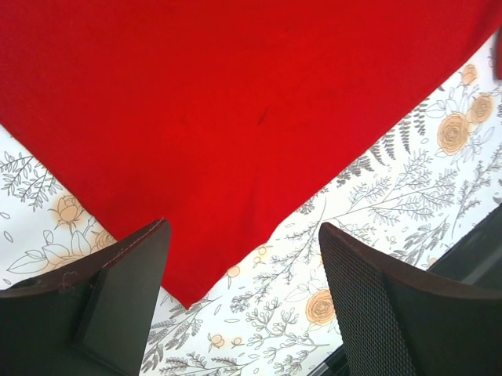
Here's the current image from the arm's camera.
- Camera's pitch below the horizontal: 69°
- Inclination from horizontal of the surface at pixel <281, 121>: 1°
